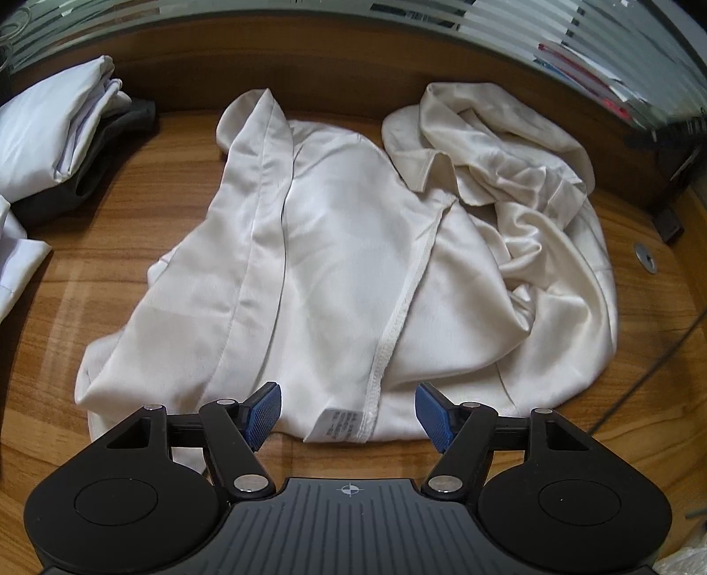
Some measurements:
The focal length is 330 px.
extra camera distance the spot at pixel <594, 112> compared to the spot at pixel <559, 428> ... 24 cm
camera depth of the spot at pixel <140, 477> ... 5 cm
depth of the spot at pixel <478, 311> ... 20 cm
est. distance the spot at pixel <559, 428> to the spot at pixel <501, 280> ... 14 cm
